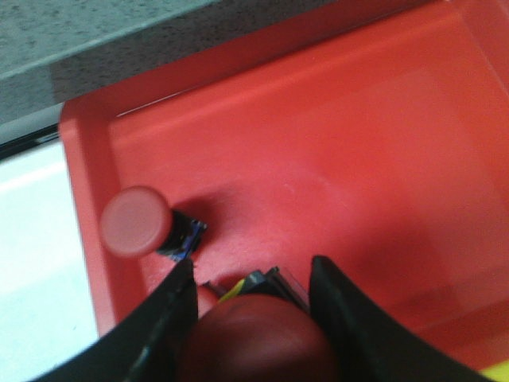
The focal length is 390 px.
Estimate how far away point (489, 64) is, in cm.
28.4
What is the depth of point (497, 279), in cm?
24.6
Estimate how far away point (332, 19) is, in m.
0.282
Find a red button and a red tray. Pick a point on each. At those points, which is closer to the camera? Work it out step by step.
Red button: pixel (137, 219), depth ≈ 20.9 cm
Red tray: pixel (355, 150), depth ≈ 28.0 cm
Depths: 20.9 < 28.0
Closer to the camera: red button
